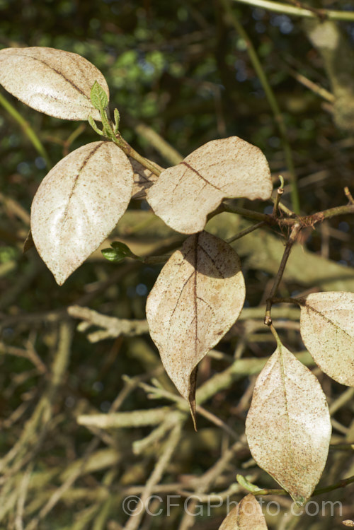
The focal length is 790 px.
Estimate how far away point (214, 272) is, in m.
0.328
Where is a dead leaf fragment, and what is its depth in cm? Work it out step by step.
Location: (195, 305)
Opposite edges: (193, 417), (213, 236)
Size in pixels = sqrt((213 - 193)**2 + (417 - 236)**2) = 182 px
Physical size ~ 7.5 cm
Depth = focal length * physical size / size in pixels = 790 * 7.5 / 182 = 32.6 cm
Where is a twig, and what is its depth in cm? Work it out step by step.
Location: (281, 271)
Opposite edges: (264, 323), (297, 222)
Size in pixels = sqrt((297 - 264)**2 + (323 - 222)**2) = 106 px
Physical size ~ 4.4 cm
Depth = focal length * physical size / size in pixels = 790 * 4.4 / 106 = 32.8 cm
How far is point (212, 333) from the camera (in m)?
0.317
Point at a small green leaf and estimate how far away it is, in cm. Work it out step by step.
Location: (118, 252)
Opposite edges: (101, 251), (140, 258)
Size in pixels = sqrt((140 - 101)**2 + (258 - 251)**2) = 40 px
Physical size ~ 1.8 cm
Depth = focal length * physical size / size in pixels = 790 * 1.8 / 40 = 35.5 cm
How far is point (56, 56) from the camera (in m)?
0.353
